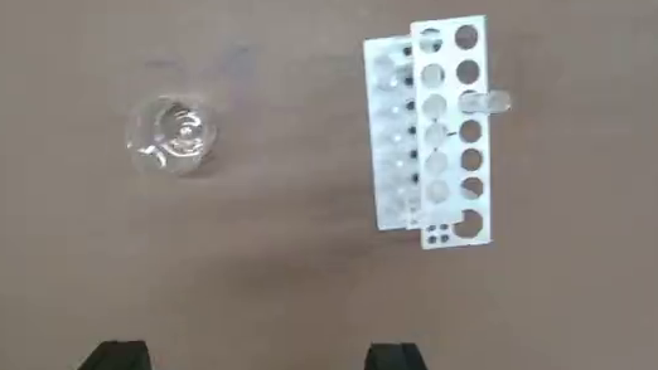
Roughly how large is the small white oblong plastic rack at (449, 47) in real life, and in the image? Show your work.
Physical span ≈ 21.8 cm
Edges: (447, 19), (458, 246)
Apparent span = √((458 - 447)² + (246 - 19)²) = 227 px
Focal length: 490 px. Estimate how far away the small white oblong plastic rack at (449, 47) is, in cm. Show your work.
Depth = focal length · physical span / apparent span = 490 · 21.8 / 227 = 47.1 cm
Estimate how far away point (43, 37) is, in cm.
53.3
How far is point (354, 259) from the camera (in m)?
0.588
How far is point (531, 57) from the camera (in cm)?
55.2
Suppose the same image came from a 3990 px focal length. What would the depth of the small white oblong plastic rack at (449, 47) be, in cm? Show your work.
Depth = focal length · physical span / apparent span = 3990 · 21.8 / 227 = 383.2 cm
